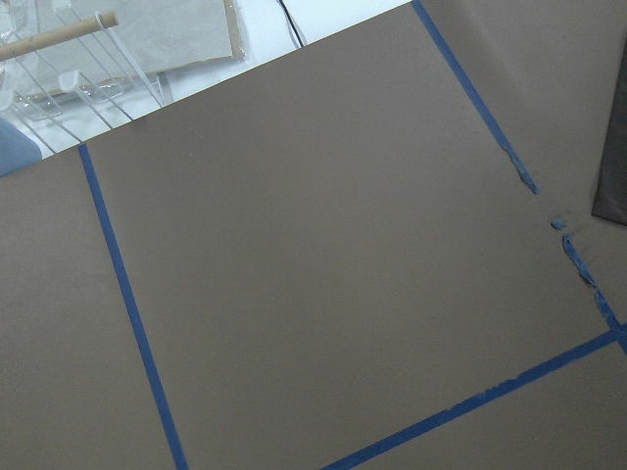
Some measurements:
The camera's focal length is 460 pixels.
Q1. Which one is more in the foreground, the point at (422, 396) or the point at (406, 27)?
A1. the point at (422, 396)

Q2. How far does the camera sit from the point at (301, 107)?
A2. 48.9cm

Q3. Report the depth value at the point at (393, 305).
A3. 42.8cm

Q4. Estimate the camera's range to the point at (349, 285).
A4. 43.5cm

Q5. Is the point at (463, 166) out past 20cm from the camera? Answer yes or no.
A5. yes

